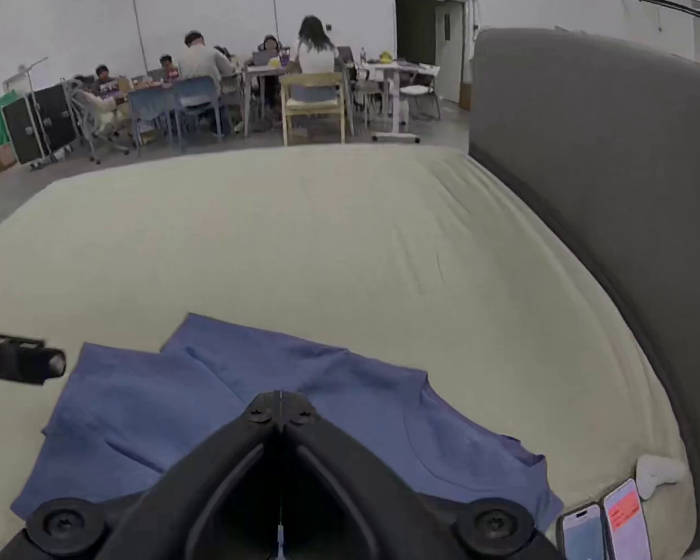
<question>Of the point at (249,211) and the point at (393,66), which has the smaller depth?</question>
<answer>The point at (249,211)</answer>
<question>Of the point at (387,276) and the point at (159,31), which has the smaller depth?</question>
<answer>The point at (387,276)</answer>
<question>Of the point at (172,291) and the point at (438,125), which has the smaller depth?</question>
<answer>The point at (172,291)</answer>
